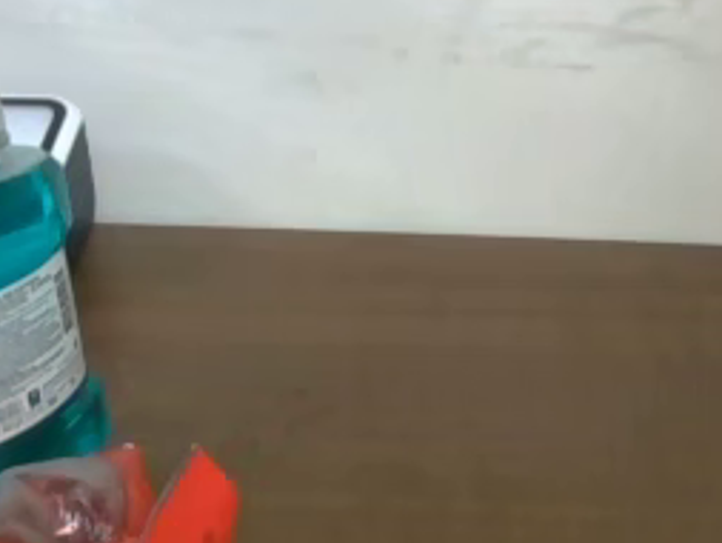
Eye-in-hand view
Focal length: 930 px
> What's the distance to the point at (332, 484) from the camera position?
Roughly 0.39 m.
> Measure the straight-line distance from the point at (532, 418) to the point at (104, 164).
Roughly 0.35 m.
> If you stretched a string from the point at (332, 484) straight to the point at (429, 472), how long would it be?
Roughly 0.04 m.
